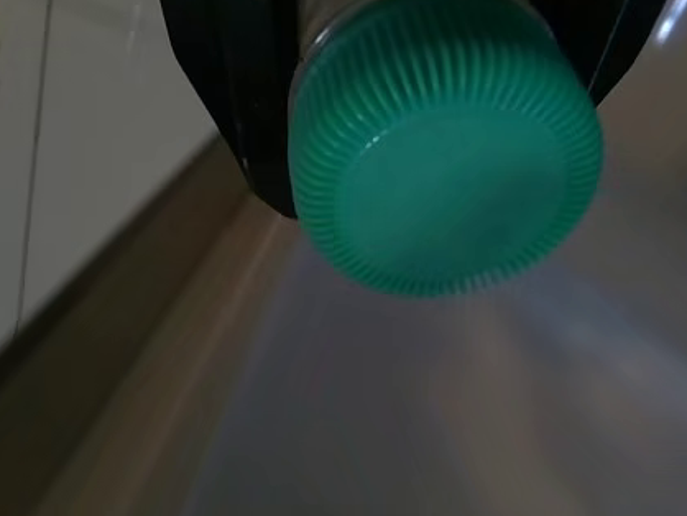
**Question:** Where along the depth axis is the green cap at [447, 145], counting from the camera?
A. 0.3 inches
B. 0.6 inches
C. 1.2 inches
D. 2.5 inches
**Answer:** D. 2.5 inches

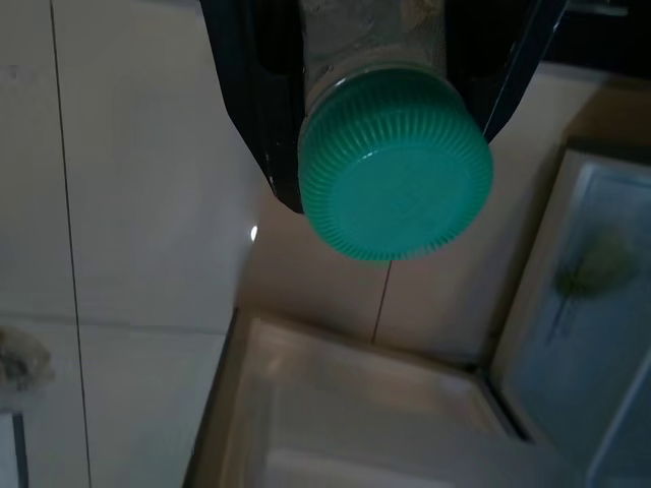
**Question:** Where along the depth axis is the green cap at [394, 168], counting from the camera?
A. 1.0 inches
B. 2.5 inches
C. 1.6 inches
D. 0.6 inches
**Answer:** B. 2.5 inches

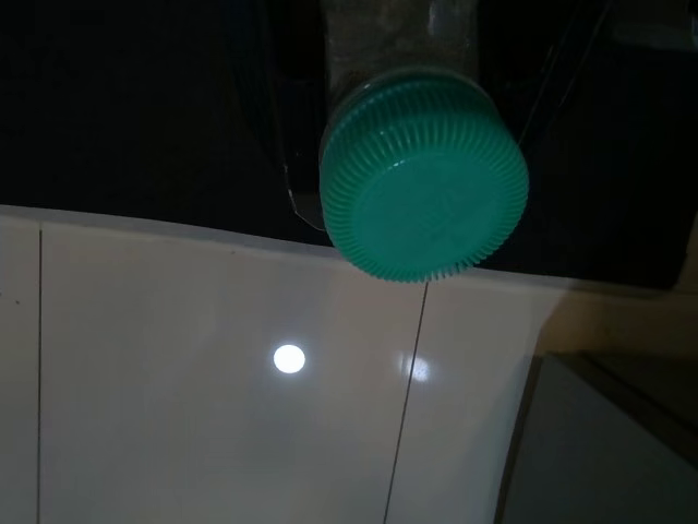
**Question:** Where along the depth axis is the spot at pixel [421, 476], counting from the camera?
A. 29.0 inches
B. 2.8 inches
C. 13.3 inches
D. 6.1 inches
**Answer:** A. 29.0 inches

